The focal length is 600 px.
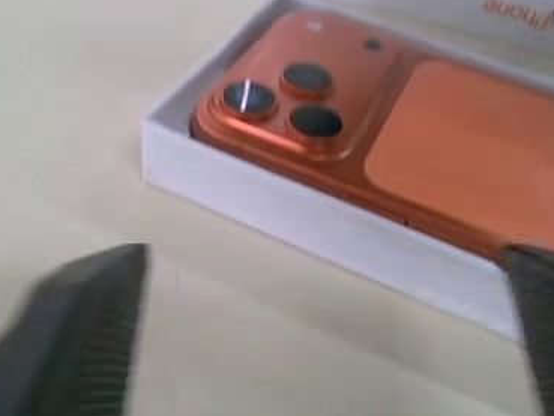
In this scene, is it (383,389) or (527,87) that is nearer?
(383,389)

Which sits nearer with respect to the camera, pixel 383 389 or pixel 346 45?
pixel 383 389

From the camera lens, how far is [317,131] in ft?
0.493

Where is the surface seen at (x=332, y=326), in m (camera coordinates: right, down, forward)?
(0.012, 0.027, 0.134)

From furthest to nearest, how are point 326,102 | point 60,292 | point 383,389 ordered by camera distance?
point 326,102 → point 383,389 → point 60,292

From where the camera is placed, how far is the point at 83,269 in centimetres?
8.4

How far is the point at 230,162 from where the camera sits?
0.145 metres

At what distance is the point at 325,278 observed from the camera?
14.5 centimetres

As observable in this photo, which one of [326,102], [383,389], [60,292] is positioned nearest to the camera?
[60,292]

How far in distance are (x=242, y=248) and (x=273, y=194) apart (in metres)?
0.016

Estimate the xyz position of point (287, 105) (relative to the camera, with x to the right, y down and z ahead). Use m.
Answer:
(0.003, -0.027, 0.159)

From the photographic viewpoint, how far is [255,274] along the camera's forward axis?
0.467 ft

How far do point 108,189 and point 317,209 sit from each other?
0.181ft

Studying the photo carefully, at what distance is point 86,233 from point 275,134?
2.05 inches

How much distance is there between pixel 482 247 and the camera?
13.6cm

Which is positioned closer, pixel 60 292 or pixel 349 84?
pixel 60 292

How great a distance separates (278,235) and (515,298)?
6.6 cm

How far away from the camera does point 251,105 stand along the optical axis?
0.503 feet

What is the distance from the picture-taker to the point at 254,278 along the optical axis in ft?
0.464

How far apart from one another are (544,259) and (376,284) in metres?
0.058

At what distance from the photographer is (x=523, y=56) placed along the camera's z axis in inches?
9.48

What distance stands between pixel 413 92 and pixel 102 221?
0.313 ft

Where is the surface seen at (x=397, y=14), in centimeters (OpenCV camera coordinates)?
(5.1, -8.3, 25.3)
